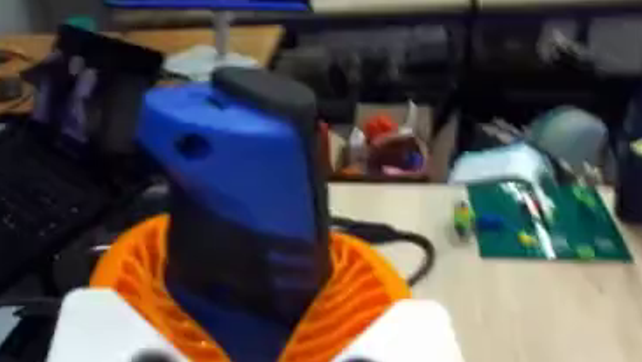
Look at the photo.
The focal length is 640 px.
| point [307, 259]-to-point [74, 32] depth gap (mm) | 895 |
| point [360, 60] z-depth (mm) | 3062 |
| point [474, 178] or point [532, 315] in front | point [532, 315] |
